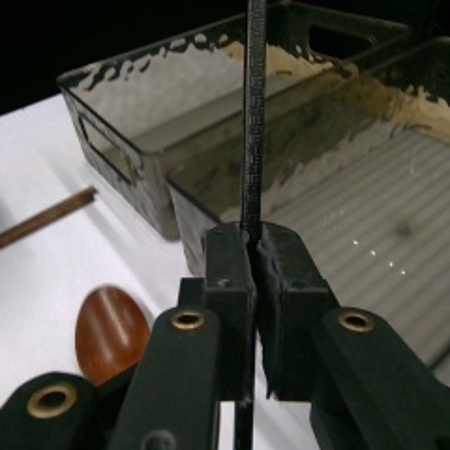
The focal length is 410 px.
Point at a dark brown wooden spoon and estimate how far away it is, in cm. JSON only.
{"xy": [113, 329], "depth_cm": 22.1}
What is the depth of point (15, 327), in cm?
25.1
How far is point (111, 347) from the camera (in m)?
0.215
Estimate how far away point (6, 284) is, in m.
0.279
